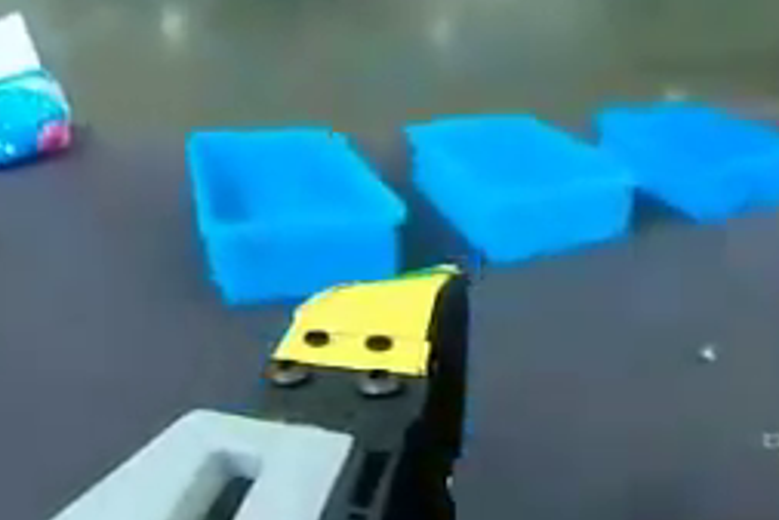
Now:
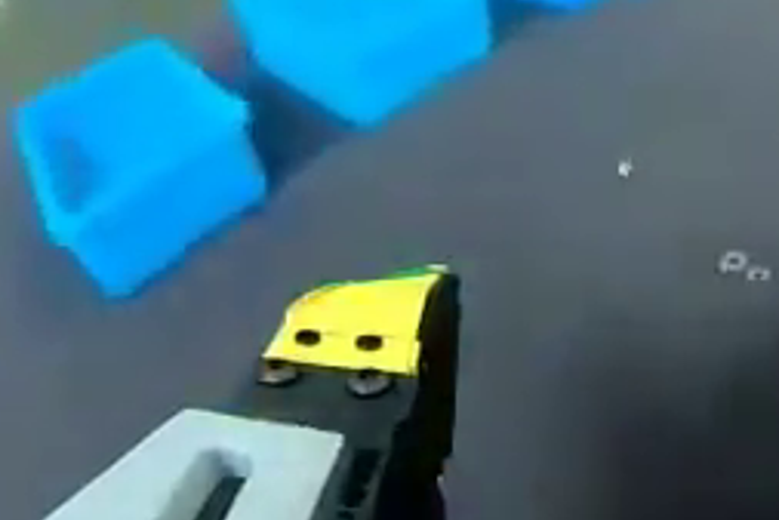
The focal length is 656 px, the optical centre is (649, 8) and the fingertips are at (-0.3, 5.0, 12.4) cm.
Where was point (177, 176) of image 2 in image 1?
[323, 235]
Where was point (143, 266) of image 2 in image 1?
[266, 290]
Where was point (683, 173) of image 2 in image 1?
[759, 369]
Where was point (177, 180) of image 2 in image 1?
[323, 238]
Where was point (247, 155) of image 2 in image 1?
[391, 247]
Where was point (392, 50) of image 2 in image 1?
[535, 206]
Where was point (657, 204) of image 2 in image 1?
[729, 390]
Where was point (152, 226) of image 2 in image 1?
[288, 264]
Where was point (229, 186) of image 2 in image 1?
[366, 262]
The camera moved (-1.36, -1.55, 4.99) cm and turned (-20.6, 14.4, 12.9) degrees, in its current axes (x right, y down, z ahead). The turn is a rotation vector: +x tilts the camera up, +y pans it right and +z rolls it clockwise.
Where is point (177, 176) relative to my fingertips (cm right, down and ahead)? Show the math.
Match in image 1: (323, 235)
Lens distortion: too large to triangulate
Estimated depth ≈ 23.3 cm
Right of the camera ≈ -21.4 cm
Down from the camera ≈ 7.7 cm
From the fingertips = (right, down, depth) - fingertips = (-21.4, 7.7, 23.3) - (-0.3, 5.0, 12.4) = (-21.1, 2.7, 10.9) cm
Would the fingertips close on that exact spot? no
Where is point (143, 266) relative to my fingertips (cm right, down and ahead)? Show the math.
Match in image 1: (266, 290)
Lens distortion: too large to triangulate
Estimated depth ≈ 21.9 cm
Right of the camera ≈ -23.6 cm
Down from the camera ≈ 12.0 cm
From the fingertips = (right, down, depth) - fingertips = (-23.6, 12.0, 21.9) - (-0.3, 5.0, 12.4) = (-23.3, 7.0, 9.5) cm
Would the fingertips close on that exact spot? no
